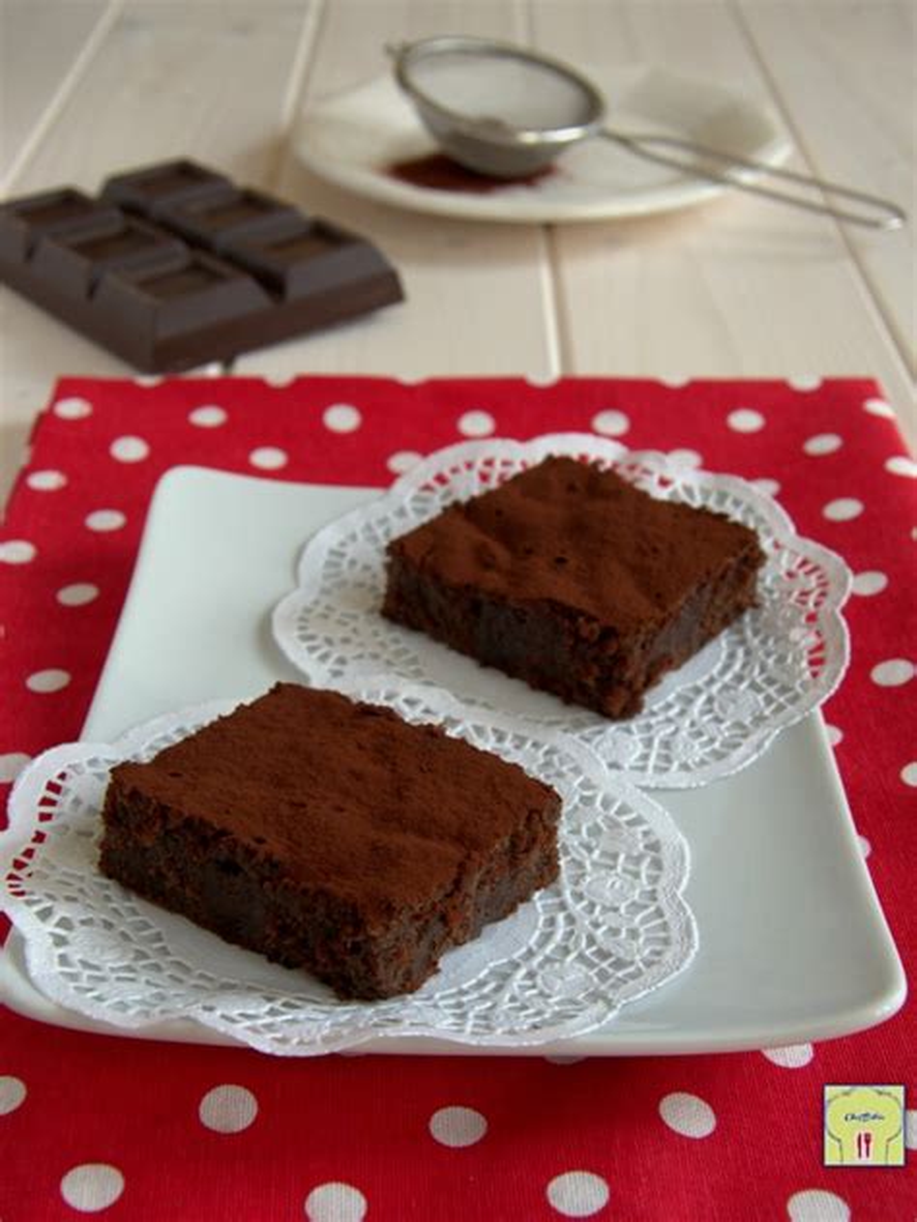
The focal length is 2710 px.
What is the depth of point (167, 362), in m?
0.71
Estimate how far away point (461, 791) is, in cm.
52.4
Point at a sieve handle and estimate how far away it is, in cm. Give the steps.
Position in the image: (732, 178)
Endpoints: (596, 132), (906, 221)
Size in pixels = sqrt((906 - 596)^2 + (221 - 132)^2) = 323 px
Physical size: about 9.8 cm
Distance from the camera = focal length * physical size / size in pixels = 2710 * 9.8 / 323 = 82.2 cm
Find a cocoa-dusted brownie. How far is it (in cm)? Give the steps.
Position in the image: (333, 838)
Endpoints: (105, 814), (554, 861)
Size in pixels = sqrt((554 - 105)^2 + (861 - 814)^2) = 451 px
Physical size: about 8.6 cm
Distance from the camera = focal length * physical size / size in pixels = 2710 * 8.6 / 451 = 51.7 cm
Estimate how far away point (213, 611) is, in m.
0.60
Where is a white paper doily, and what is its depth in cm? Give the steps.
Position in the image: (680, 708)
Endpoints: (300, 573), (846, 658)
Size in pixels = sqrt((846 - 300)^2 + (658 - 573)^2) = 553 px
Physical size: about 12.1 cm
Distance from the camera = focal length * physical size / size in pixels = 2710 * 12.1 / 553 = 59.3 cm
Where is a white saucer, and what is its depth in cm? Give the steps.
Position in the image: (577, 174)
Endpoints: (298, 155), (786, 144)
Size in pixels = sqrt((786 - 298)^2 + (155 - 144)^2) = 488 px
Physical size: about 14.8 cm
Distance from the camera = focal length * physical size / size in pixels = 2710 * 14.8 / 488 = 82.2 cm
